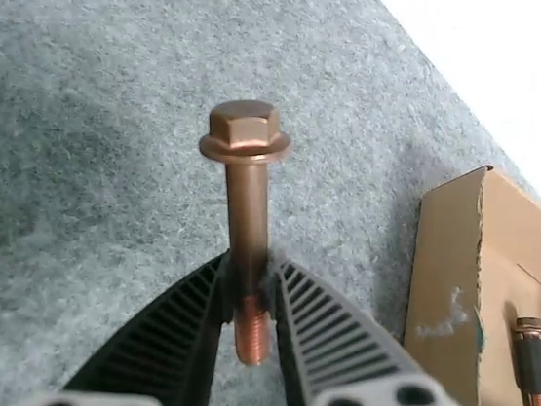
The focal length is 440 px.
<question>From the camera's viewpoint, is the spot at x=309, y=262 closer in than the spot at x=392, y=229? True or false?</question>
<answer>True</answer>
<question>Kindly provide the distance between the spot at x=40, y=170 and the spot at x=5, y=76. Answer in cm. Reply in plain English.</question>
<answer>Estimated: 4.4 cm.</answer>
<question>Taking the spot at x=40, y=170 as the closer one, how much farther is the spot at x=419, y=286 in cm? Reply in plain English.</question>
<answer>Roughly 8.2 cm farther from the camera.</answer>
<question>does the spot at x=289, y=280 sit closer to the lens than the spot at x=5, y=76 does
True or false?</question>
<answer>True</answer>
